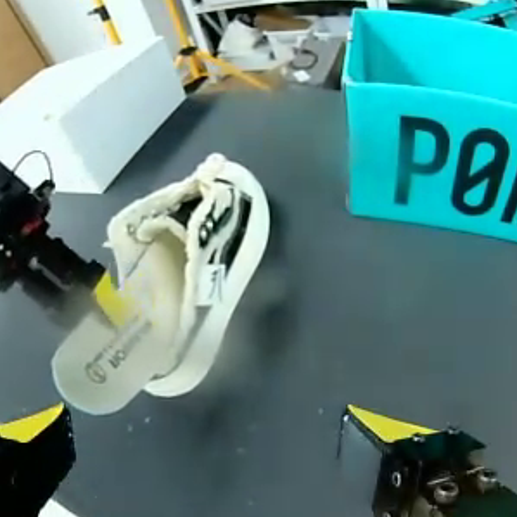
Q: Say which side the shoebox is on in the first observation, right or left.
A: left
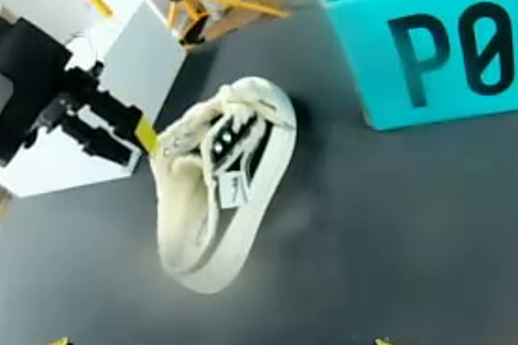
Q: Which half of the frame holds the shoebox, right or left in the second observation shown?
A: right
